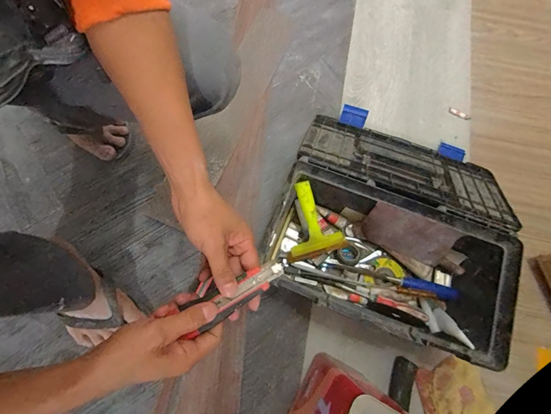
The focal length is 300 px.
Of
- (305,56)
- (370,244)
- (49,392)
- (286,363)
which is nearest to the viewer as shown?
(49,392)

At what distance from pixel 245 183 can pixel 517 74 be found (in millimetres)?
726

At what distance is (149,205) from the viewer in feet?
2.047

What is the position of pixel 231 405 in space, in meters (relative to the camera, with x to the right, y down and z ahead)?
(-0.078, 0.352, 0.530)

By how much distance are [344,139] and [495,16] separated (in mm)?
620

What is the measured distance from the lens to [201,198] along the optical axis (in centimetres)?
33.6

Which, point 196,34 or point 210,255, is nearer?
point 210,255

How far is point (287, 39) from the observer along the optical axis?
0.768 metres

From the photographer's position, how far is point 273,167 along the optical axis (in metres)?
0.653

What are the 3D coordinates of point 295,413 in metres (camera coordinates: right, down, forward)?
(0.032, 0.334, 0.482)

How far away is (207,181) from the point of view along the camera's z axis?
13.64 inches

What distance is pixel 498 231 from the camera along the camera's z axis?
47.8 centimetres

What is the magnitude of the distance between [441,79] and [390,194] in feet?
1.456

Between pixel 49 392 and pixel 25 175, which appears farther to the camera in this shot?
pixel 25 175

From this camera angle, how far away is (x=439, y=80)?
2.417 ft

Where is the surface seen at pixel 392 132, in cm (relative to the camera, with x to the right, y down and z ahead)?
(26.9, -16.9, 68.3)

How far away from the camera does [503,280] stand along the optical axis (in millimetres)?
478

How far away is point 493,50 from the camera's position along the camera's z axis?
0.770 metres

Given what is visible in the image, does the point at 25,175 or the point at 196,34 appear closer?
the point at 196,34

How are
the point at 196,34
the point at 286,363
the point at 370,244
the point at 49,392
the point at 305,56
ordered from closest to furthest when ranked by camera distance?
the point at 49,392, the point at 196,34, the point at 286,363, the point at 370,244, the point at 305,56

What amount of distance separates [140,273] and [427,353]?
1.876 feet

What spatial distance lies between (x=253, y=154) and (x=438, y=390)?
0.583 m

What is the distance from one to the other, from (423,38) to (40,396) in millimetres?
982
